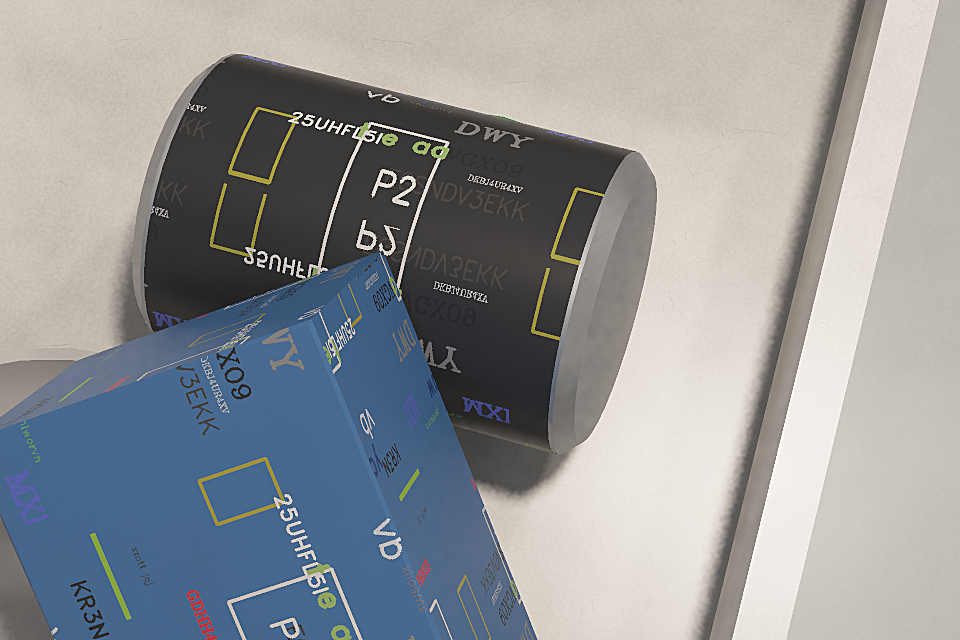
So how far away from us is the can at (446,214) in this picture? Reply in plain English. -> Somewhere near 0.496 m.
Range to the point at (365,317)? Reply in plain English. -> That's 0.465 m.
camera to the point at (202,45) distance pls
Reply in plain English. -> Its depth is about 0.604 m.
